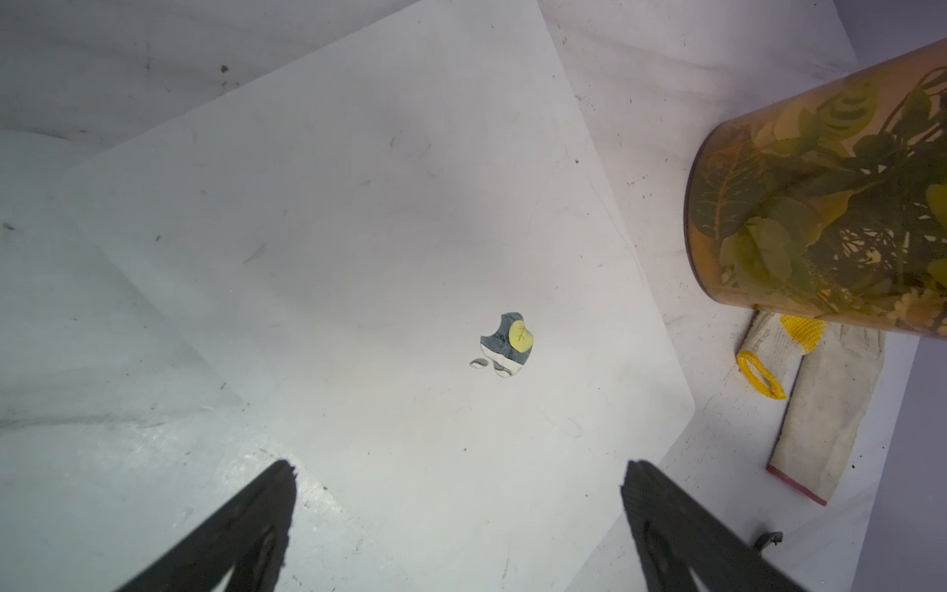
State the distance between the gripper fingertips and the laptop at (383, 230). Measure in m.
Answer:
0.104 metres.
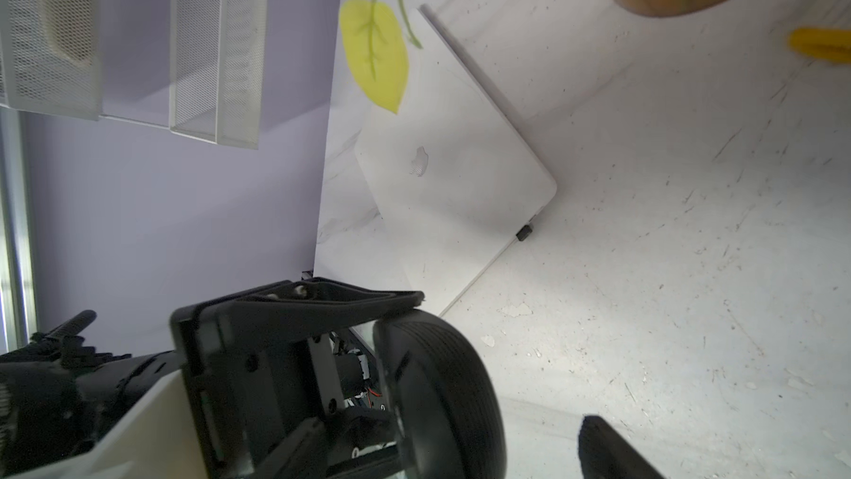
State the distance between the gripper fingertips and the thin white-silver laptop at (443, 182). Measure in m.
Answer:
0.294 metres.
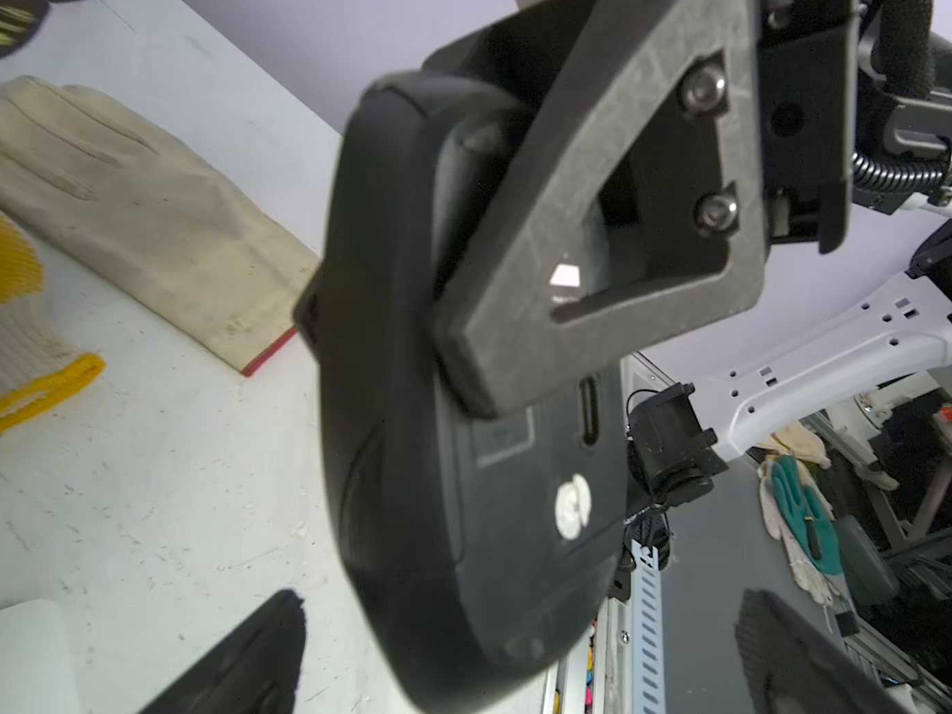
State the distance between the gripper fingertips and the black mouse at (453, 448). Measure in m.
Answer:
0.054 metres.
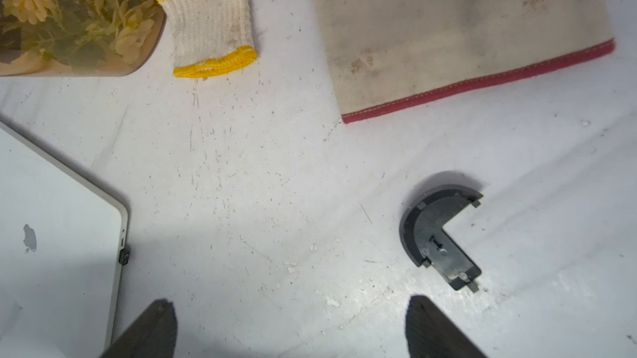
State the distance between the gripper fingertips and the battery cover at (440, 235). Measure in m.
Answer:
0.129 metres.
